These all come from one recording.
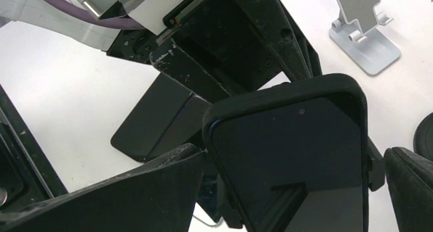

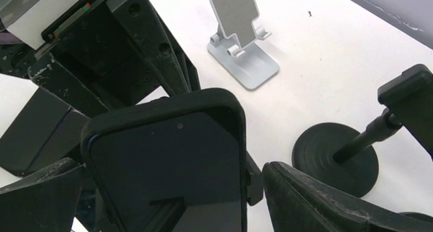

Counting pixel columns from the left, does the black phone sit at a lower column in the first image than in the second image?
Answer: no
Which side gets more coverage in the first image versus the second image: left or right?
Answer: left
